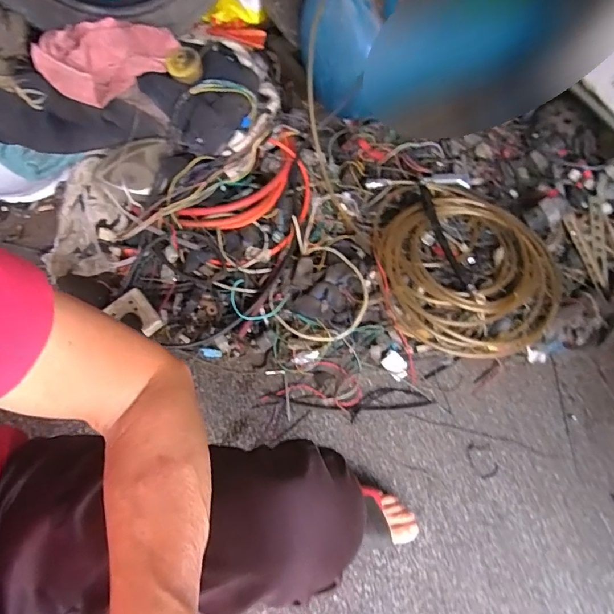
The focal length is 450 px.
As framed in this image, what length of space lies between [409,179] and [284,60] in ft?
1.962

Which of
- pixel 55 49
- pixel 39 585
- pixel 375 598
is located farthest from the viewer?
pixel 55 49

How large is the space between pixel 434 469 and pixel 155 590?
59.6 centimetres

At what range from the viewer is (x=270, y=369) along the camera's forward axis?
80.3 centimetres

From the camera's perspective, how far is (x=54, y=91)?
31.73 inches

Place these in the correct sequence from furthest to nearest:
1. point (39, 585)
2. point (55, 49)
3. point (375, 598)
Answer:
point (55, 49) > point (375, 598) > point (39, 585)

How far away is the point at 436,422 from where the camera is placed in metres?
0.773

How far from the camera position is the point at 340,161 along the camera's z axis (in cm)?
100.8

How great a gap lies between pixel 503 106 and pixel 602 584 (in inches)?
38.59

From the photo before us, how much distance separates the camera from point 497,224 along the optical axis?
3.026 feet

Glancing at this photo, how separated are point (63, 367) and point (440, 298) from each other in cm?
70.0

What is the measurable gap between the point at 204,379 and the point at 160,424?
52.1cm

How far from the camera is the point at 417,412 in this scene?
779 mm

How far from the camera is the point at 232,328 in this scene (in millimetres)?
807

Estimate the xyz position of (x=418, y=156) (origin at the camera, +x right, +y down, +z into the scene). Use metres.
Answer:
(0.250, -0.336, 1.002)

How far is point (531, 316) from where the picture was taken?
83.8 cm

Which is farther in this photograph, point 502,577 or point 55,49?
point 55,49

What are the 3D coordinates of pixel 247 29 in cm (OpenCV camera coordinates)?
(-13.7, -64.0, 103.4)

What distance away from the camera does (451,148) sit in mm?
1020

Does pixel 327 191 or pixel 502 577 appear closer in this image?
pixel 502 577

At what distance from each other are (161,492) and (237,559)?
6.5 centimetres

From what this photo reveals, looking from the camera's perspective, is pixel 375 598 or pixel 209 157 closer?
pixel 375 598

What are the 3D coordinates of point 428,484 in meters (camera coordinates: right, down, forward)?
(0.196, 0.286, 0.720)
